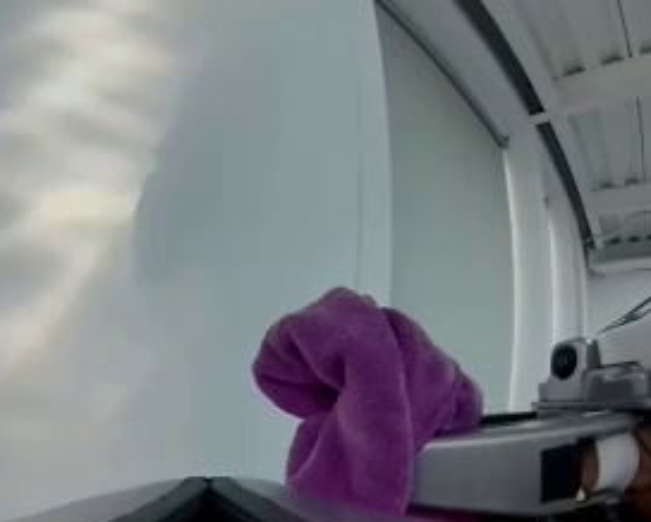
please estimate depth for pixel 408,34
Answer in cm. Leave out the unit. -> 157
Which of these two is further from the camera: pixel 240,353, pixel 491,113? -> pixel 491,113
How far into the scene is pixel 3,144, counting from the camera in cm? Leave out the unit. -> 24
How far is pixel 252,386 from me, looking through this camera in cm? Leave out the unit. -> 42
